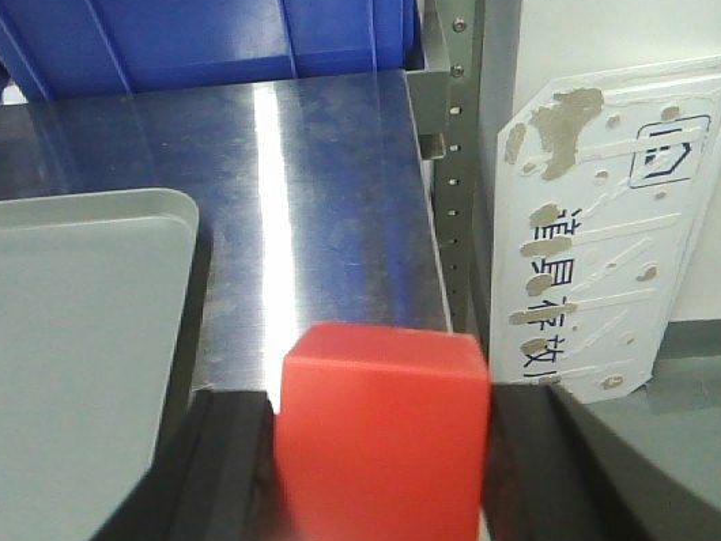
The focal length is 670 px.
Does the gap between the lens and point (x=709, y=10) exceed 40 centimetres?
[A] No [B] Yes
[B] Yes
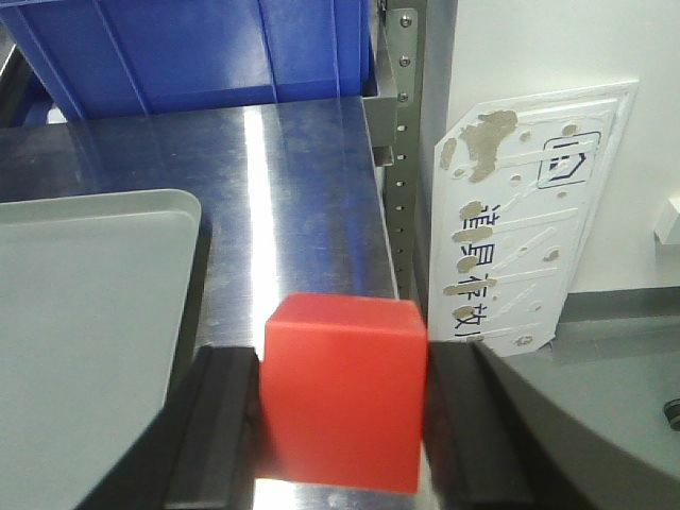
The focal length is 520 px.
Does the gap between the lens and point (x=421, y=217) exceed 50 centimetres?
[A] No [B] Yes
[B] Yes
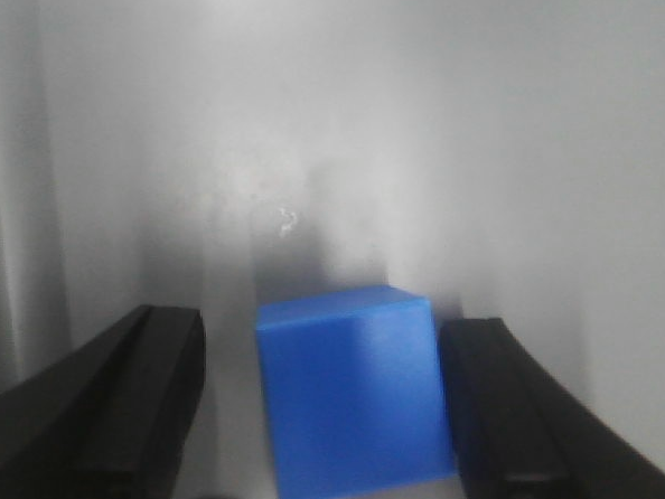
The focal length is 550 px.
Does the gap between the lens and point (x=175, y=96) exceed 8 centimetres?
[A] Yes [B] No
[A] Yes
